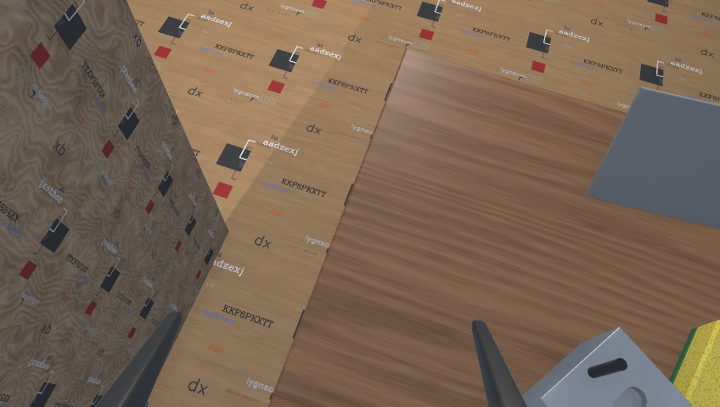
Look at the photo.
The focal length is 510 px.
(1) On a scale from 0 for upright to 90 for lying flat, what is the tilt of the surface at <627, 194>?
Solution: 30 deg
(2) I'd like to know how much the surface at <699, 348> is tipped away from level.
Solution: 90 deg
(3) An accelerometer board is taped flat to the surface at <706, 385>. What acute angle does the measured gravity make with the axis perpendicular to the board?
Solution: 0 deg
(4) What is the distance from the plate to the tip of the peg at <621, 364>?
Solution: 3.2 centimetres
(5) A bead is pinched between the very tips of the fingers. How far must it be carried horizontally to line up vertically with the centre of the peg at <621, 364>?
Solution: 15.7 centimetres
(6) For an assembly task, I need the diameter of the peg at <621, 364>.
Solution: 0.7 centimetres
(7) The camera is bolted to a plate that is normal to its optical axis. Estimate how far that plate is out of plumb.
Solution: 64 deg
